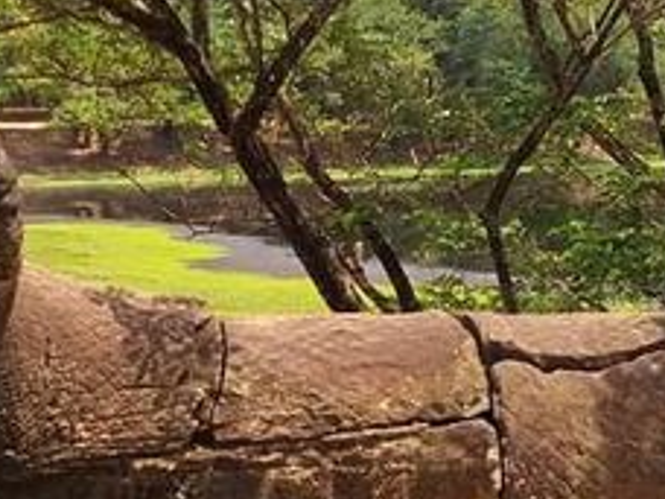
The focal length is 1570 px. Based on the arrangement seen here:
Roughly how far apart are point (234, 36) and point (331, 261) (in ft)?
10.4

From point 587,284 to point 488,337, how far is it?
370 cm

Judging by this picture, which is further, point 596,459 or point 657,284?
point 657,284

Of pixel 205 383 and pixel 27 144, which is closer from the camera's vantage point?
pixel 205 383

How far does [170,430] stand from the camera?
521 cm

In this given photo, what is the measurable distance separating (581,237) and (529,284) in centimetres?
95

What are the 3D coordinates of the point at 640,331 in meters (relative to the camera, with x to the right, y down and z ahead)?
(1.14, 0.30, 5.99)

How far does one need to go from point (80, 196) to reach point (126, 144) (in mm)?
23338

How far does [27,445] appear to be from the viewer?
16.4 feet

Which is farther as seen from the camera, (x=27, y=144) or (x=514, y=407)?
(x=27, y=144)

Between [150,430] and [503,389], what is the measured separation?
1.28 metres

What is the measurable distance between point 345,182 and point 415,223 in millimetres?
1331

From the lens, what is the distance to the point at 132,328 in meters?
5.31

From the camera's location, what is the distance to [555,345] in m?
5.82

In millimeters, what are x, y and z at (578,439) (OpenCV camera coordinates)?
(850, 659, 5574)

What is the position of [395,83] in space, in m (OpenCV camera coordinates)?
(0.42, -1.12, 10.68)

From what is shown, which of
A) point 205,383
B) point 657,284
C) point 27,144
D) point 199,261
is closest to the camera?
point 205,383

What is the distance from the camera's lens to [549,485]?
5522 millimetres

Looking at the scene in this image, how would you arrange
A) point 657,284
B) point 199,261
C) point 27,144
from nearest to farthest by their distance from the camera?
point 657,284
point 199,261
point 27,144

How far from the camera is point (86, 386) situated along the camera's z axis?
5132mm

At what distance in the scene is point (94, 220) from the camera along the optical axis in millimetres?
32211

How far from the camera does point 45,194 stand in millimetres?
35473

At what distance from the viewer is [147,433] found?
5180mm
